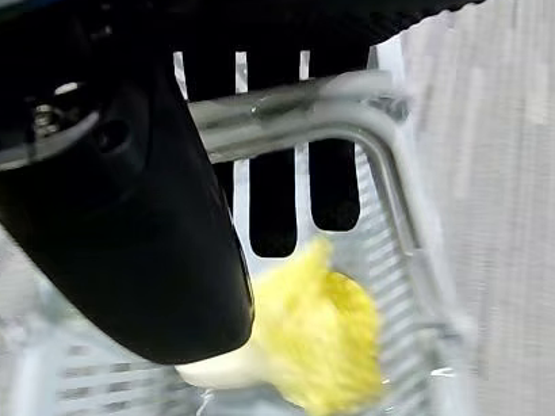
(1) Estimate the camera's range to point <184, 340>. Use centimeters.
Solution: That's 8.7 centimeters.
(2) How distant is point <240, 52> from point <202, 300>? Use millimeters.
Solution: Looks like 55 millimeters.
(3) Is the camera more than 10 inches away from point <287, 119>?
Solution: no
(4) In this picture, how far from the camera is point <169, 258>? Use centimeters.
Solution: Looks like 7.1 centimeters.
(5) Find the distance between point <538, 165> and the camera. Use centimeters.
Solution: I'd estimate 79.5 centimeters.
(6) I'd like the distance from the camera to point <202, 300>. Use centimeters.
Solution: The camera is 8.2 centimeters from point <202, 300>.
